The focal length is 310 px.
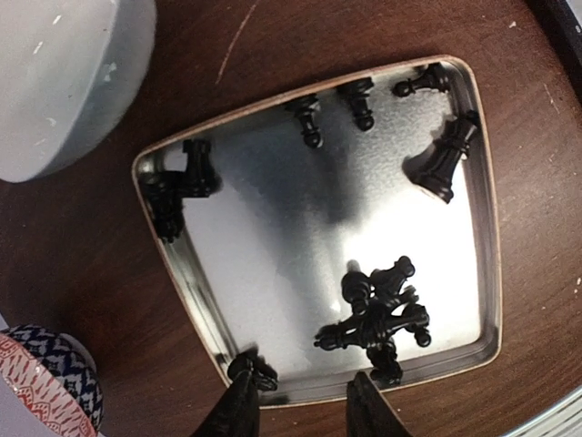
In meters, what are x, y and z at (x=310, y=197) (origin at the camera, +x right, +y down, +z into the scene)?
(0.005, -0.015, 0.145)

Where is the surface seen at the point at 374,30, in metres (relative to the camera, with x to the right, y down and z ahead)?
(0.035, -0.092, 0.120)

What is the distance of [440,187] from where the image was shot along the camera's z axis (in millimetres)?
119

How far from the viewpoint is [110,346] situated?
0.20 meters

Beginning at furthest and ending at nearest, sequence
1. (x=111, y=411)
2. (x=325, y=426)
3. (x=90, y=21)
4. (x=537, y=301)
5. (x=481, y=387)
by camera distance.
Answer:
(x=111, y=411)
(x=325, y=426)
(x=481, y=387)
(x=537, y=301)
(x=90, y=21)

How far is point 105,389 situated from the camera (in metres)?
0.21

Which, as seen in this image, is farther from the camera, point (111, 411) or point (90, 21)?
point (111, 411)

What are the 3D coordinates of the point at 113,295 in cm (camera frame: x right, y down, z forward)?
(-12.6, 4.6, 17.9)

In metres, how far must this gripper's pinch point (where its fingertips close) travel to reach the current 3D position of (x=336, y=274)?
0.07

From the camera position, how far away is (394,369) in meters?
0.14

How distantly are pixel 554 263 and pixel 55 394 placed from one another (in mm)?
324

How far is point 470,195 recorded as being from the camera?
136 mm

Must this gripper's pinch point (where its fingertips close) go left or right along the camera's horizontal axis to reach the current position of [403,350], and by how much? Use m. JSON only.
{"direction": "right", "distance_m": 0.061}

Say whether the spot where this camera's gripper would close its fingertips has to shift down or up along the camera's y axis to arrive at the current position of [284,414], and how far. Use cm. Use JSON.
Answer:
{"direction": "down", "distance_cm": 8.1}

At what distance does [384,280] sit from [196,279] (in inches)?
4.02

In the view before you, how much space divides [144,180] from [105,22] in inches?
3.23

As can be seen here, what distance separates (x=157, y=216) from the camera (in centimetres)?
14.5

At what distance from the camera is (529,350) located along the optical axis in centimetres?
15.9

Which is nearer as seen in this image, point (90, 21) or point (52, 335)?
point (90, 21)

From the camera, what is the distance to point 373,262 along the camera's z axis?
15.2 centimetres

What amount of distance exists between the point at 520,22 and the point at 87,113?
201 millimetres

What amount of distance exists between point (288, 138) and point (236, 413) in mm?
114

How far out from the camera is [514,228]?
0.453 ft

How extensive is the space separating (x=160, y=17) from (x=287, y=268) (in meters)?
0.15

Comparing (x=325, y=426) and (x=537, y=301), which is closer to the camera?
(x=537, y=301)

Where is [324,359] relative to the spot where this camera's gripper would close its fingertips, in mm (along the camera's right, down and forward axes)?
(14, 26, 80)

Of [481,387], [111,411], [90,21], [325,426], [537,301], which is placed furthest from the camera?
[111,411]
